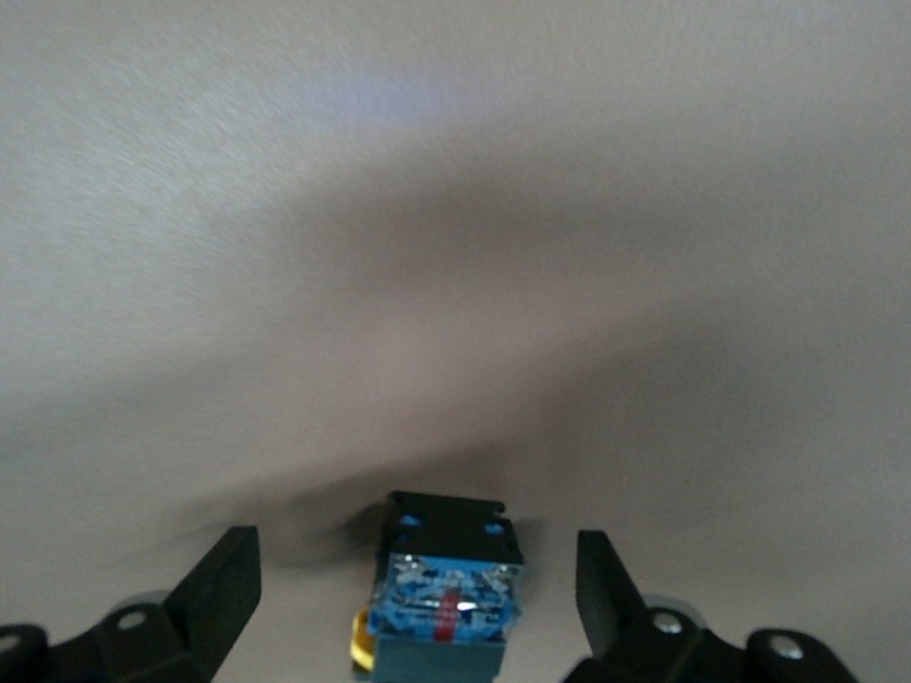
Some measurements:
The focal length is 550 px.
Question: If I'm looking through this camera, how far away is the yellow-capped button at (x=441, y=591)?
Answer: 5.2 inches

